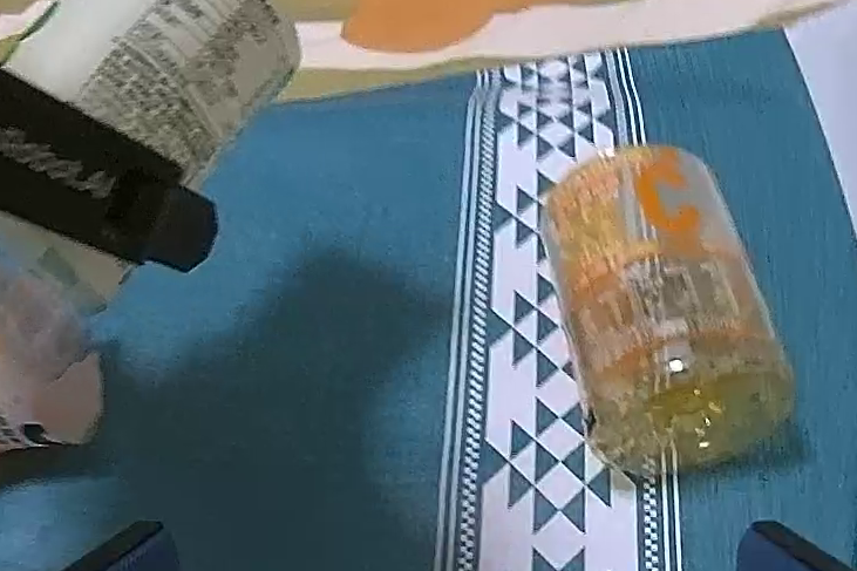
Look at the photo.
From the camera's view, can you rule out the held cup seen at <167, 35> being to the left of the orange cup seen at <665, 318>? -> no
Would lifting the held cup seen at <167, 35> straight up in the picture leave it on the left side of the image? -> yes
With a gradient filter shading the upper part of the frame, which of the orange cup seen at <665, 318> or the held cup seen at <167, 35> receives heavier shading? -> the held cup
